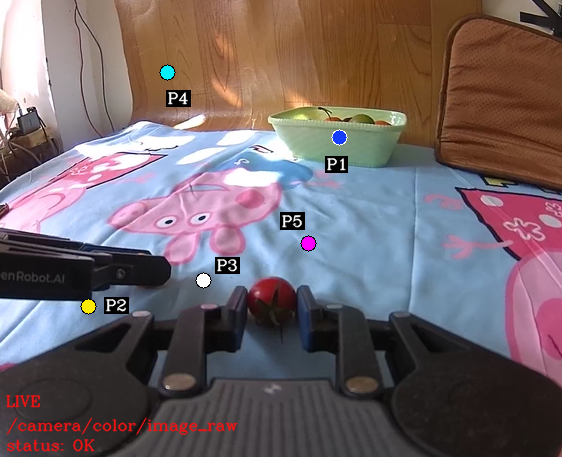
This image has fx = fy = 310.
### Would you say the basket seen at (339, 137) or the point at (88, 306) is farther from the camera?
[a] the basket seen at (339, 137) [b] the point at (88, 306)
[a]

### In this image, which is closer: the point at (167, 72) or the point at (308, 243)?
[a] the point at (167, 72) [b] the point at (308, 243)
[b]

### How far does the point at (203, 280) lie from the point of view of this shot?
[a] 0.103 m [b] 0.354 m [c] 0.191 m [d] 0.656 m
[c]

